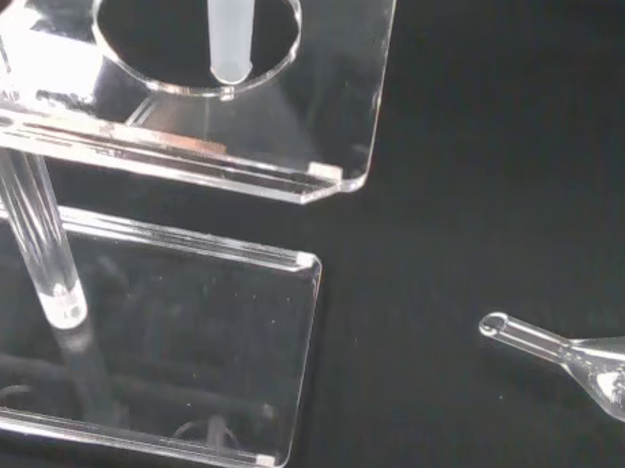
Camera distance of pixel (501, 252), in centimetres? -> 38.4 centimetres
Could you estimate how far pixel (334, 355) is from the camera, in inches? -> 13.7 inches
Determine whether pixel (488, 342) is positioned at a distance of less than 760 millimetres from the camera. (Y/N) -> Y
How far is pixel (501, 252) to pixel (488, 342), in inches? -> 1.8 inches
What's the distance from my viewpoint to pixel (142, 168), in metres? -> 0.174 metres
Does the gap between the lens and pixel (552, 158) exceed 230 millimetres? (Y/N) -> Y
